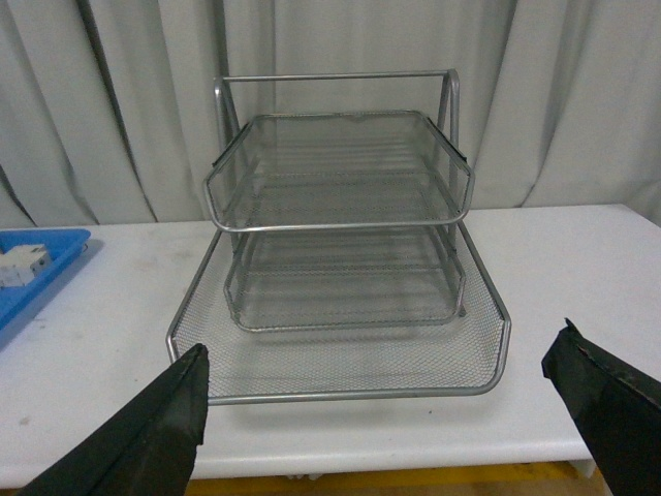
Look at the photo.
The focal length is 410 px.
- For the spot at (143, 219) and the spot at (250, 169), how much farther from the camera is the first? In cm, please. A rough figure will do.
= 13
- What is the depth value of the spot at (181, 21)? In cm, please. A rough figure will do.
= 56
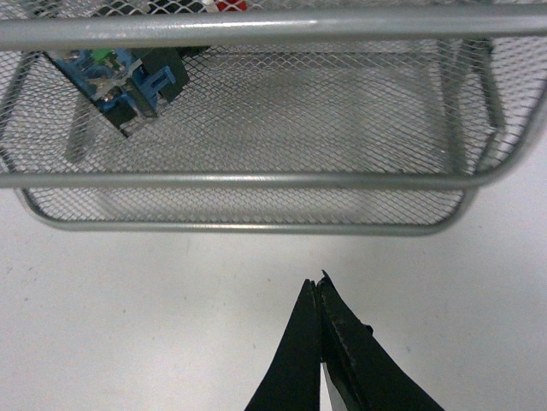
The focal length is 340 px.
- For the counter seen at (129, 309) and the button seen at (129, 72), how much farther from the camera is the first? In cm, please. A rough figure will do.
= 8
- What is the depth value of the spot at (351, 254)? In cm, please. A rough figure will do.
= 21
